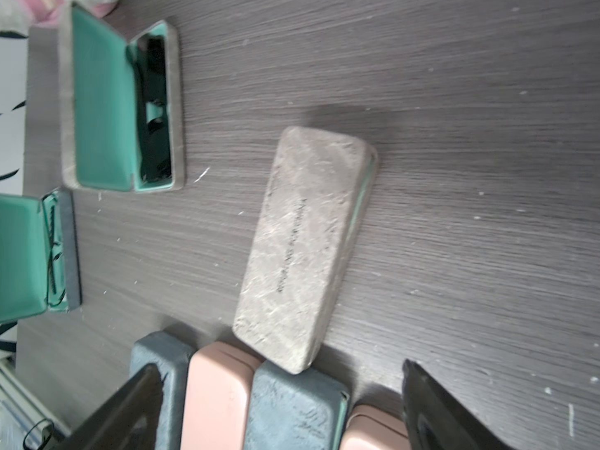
**distance camera the spot at pixel (386,441)
Give it in millimetres. A rough figure will do.**
181mm.

**Would the spot at pixel (15,284) be farther from the viewpoint than the spot at pixel (256,115)? (yes/no)**
Yes.

**Determine whether the spot at pixel (161,347) is positioned farther from the camera than the spot at pixel (264,380). (yes/no)**
Yes.

**Going by depth from the camera, is the spot at pixel (16,349) the nearer one relative to the spot at pixel (318,125)? (yes/no)**
No.

